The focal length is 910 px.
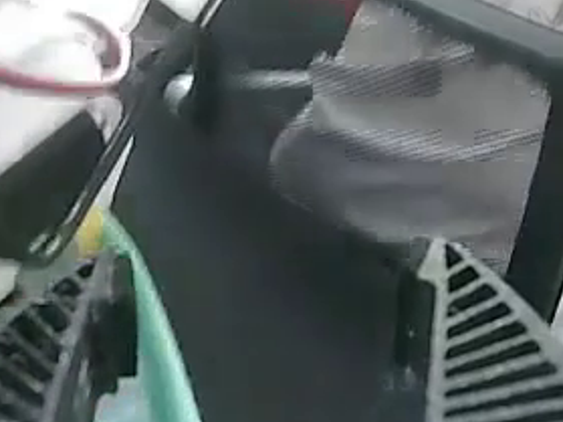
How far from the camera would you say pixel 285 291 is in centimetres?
53.8

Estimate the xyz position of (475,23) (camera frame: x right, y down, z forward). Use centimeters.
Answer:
(11.7, -11.3, 55.5)

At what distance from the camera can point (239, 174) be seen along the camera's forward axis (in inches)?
24.46

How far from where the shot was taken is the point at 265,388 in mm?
470

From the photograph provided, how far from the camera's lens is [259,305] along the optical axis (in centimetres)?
52.0

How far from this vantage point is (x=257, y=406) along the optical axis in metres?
0.46

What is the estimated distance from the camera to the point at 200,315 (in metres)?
0.50

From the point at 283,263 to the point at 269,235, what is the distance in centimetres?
2.6

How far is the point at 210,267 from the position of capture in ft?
1.75

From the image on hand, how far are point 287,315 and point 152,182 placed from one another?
129 mm

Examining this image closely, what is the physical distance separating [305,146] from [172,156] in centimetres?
16.6

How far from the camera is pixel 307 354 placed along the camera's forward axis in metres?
0.50

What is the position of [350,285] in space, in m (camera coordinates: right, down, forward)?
(0.041, 0.044, 0.560)

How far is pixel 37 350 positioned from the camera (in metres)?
0.11

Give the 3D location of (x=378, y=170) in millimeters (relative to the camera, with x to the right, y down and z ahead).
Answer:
(74, -31, 713)
